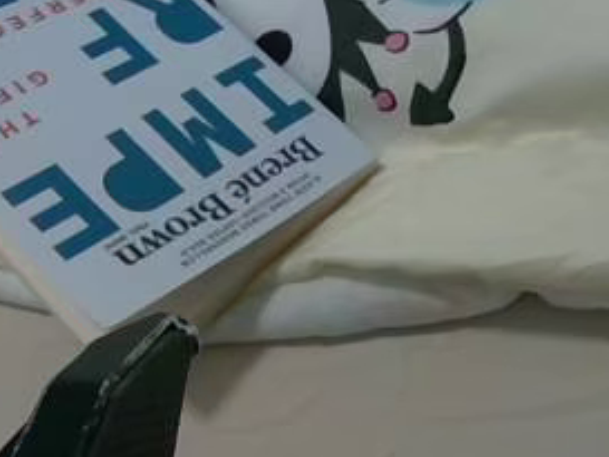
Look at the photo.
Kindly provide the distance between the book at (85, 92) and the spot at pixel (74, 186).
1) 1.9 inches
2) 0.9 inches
1
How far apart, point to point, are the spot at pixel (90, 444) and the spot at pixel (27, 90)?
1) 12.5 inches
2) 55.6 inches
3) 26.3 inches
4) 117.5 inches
1
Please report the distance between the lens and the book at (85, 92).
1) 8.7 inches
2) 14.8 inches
2
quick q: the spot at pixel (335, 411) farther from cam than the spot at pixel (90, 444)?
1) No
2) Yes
2
